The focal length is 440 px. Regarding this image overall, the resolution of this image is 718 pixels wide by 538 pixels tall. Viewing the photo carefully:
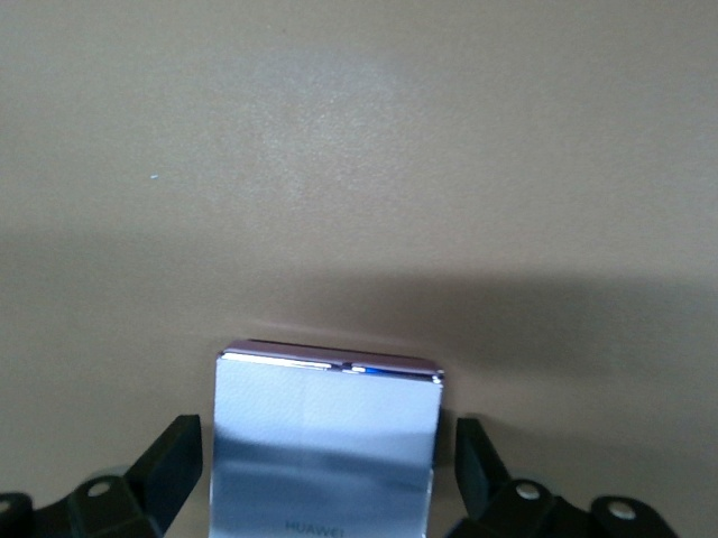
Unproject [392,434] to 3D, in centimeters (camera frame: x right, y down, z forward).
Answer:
(1.0, 5.2, 13.7)

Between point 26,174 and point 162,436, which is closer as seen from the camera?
point 162,436

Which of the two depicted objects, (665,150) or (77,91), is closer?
(665,150)

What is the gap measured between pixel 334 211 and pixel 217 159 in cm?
4.6

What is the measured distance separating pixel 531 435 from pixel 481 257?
0.207 feet

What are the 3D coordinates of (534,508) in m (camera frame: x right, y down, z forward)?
(0.039, 0.054, 0.098)

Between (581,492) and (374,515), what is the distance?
7.1 centimetres

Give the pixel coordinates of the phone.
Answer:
(325, 444)

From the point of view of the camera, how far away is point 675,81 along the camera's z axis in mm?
130

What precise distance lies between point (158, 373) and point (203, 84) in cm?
10.6

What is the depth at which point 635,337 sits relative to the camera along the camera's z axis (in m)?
0.14

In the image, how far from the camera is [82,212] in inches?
6.30

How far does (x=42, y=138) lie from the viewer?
0.16m

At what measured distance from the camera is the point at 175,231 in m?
0.16

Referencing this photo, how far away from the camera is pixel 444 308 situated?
14.6 cm

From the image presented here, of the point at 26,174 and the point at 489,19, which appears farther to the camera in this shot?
the point at 26,174

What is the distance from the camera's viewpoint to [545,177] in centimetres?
13.8

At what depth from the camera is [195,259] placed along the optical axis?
156mm
